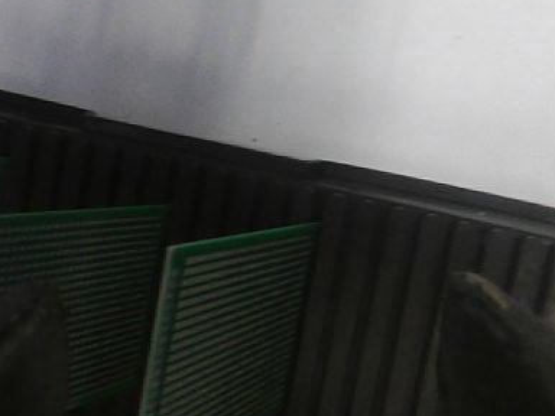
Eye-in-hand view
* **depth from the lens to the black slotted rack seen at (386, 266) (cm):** 22
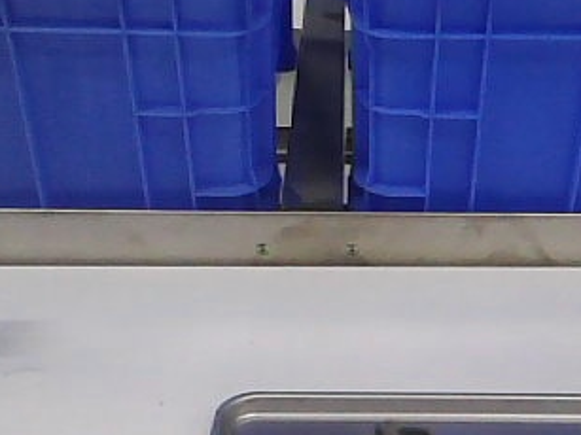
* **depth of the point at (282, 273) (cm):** 58
